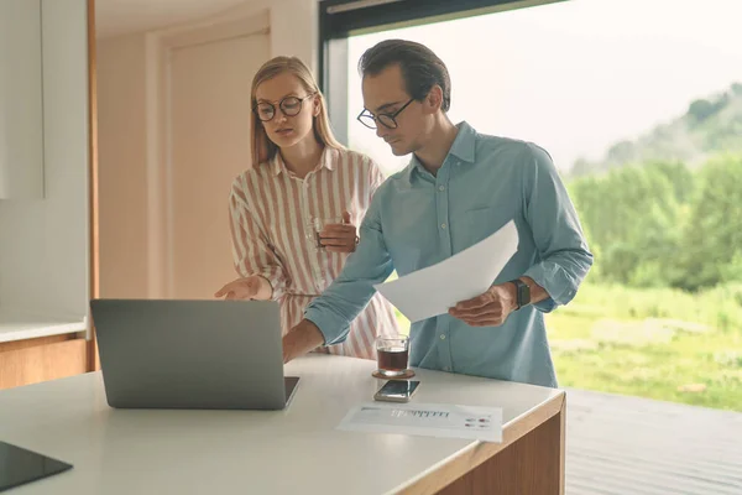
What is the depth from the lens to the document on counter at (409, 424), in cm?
128.7
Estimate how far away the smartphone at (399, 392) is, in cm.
146.8
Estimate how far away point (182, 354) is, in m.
1.34
